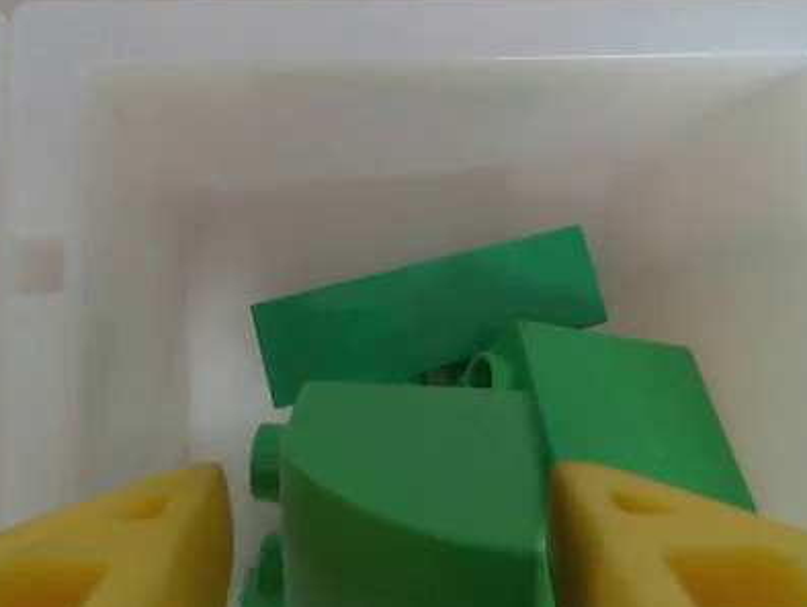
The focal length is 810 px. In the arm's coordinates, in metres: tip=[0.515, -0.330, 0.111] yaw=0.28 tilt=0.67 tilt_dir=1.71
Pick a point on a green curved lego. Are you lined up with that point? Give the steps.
Green curved lego: at (416, 538)
Where the gripper would land if lowered straight down: (389, 506)
Gap right in the image ≈ 0.002 m
Gap up in the image ≈ -0.002 m
Image right, in the arm's axes = (cos(yaw), sin(yaw)) = (cos(0.28), sin(0.28)) = (0.961, 0.276)
Image up, in the arm's axes = (-sin(yaw), cos(yaw)) = (-0.276, 0.961)
Move = gap right × image right + gap up × image up = 0.002 × (0.961, 0.276) + (-0.002) × (-0.276, 0.961) = (0.002, -0.001) m
New position = tip + move = (0.515, -0.330) + (0.002, -0.001) = (0.517, -0.331) m
Length of the move = √(0.002² + (-0.001)²) = 0.002 m
Lined up (within 0.02 m)? 0.002 < 0.02, so yes
